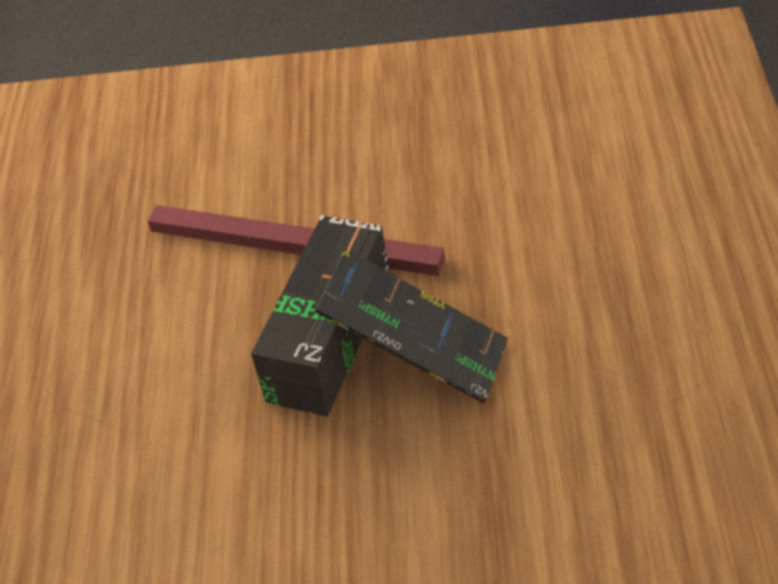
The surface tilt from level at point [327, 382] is 90°.
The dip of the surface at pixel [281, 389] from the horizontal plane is 90°.
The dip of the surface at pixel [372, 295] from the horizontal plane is 29°.
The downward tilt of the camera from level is 48°.
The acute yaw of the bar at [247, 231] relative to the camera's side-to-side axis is 17°.
